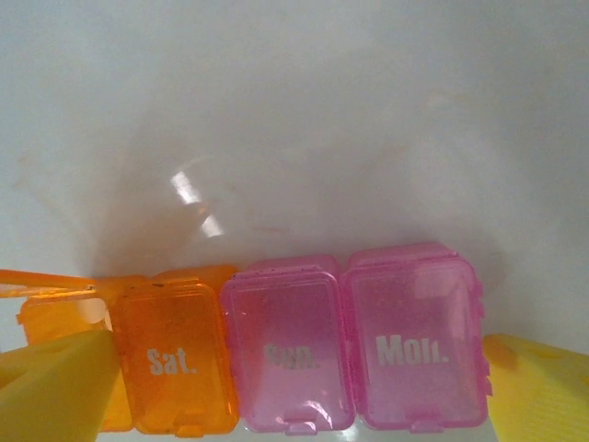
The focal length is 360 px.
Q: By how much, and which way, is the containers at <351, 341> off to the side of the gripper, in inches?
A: 0.5 inches right
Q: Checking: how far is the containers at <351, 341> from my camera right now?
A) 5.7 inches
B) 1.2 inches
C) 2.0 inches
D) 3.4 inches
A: D
